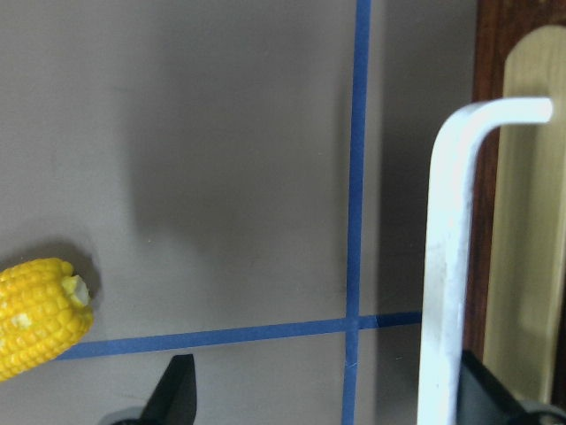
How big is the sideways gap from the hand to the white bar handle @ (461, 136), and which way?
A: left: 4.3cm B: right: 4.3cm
B: right: 4.3cm
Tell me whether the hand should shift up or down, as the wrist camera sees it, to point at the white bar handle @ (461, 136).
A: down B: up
B: up
